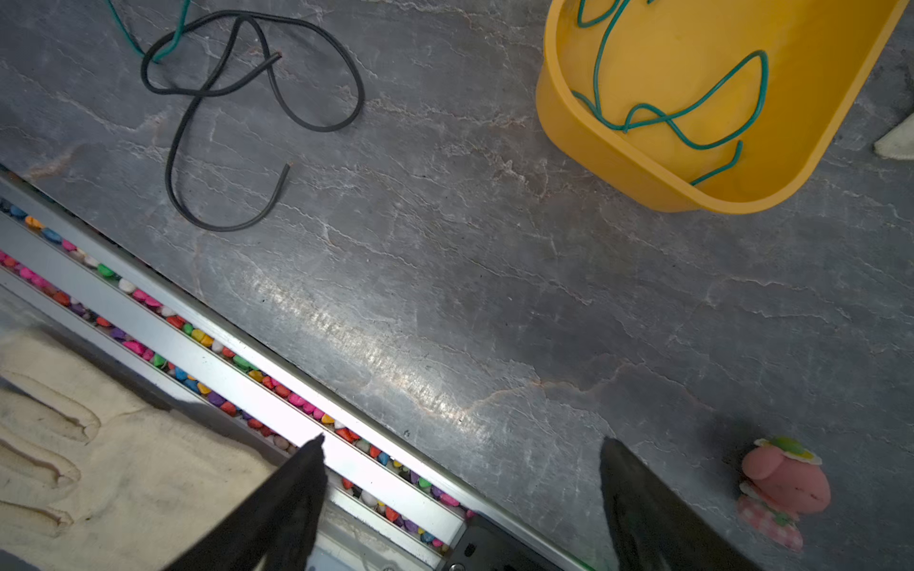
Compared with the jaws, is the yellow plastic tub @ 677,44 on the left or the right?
I'd say right.
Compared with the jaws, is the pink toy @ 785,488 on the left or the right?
I'd say right.
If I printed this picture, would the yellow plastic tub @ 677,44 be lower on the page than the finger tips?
No.
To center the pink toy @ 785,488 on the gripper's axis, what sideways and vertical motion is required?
It's 0.211 meters right and 0.122 meters down.
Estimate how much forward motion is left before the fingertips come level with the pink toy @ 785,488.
About 0.063 meters along the axis.
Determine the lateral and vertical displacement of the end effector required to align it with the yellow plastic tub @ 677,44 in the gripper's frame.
Shift 0.159 meters right and 0.123 meters up.
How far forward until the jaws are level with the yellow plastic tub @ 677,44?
Still 0.213 meters.
